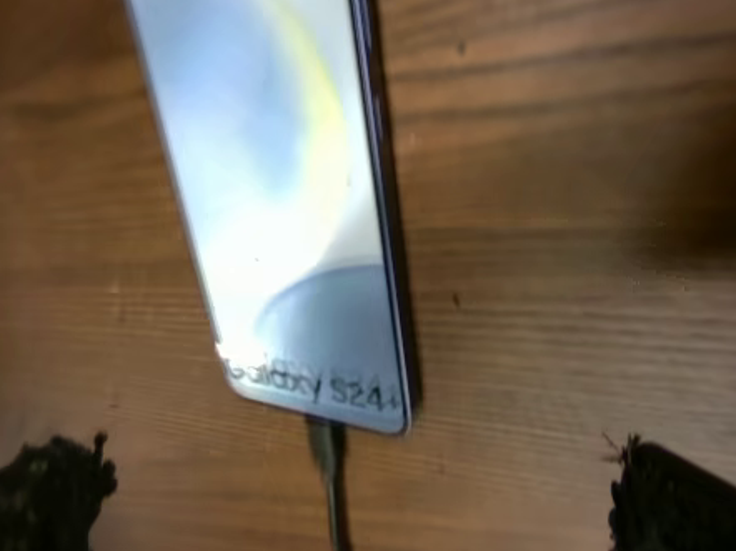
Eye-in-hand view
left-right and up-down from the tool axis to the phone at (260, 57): 0.029 m left; 0.063 m up.
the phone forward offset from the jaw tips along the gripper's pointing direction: 0.086 m.
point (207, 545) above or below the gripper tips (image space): Below.
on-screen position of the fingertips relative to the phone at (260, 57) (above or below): Below.
